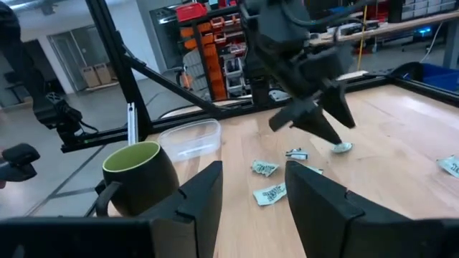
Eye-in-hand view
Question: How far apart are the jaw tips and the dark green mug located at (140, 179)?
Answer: Estimated at 24.9 centimetres.

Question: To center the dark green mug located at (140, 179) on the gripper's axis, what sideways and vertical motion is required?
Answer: Move 13.3 centimetres left and 11.8 centimetres down.

